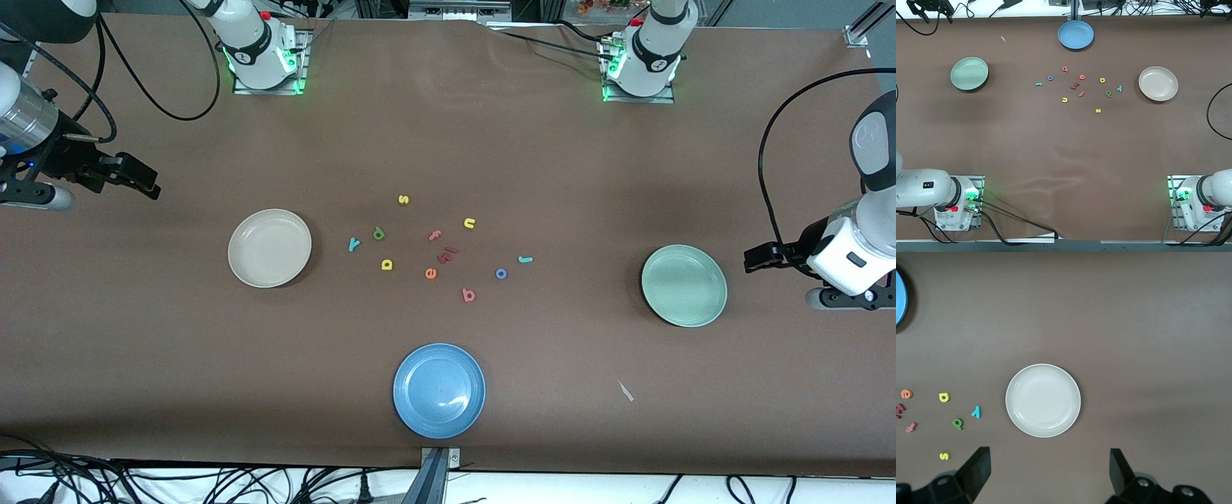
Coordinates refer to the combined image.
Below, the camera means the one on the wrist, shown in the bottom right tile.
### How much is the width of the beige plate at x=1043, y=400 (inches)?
7.8 inches.

